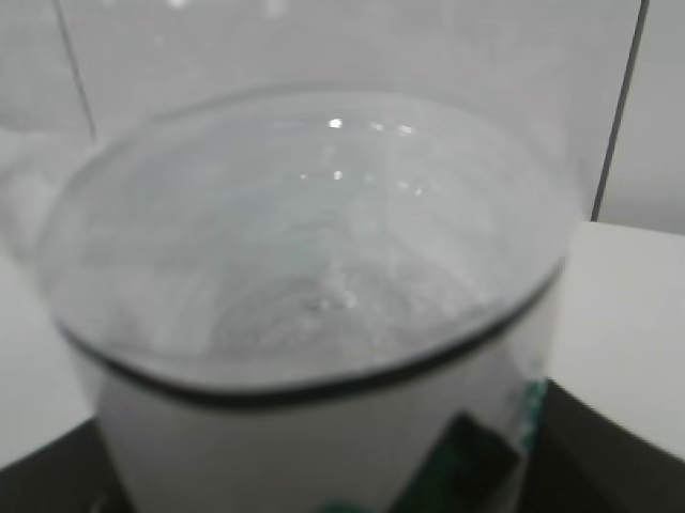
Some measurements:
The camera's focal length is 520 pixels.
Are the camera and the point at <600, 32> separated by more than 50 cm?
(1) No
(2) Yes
(1) No

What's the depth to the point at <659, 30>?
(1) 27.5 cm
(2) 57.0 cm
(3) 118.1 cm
(1) 27.5 cm

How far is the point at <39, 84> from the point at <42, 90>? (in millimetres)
5 mm

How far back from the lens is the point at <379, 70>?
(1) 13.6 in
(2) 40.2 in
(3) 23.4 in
(1) 13.6 in

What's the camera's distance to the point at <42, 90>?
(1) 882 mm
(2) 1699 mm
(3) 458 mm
(3) 458 mm

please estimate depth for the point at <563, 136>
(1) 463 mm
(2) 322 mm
(2) 322 mm

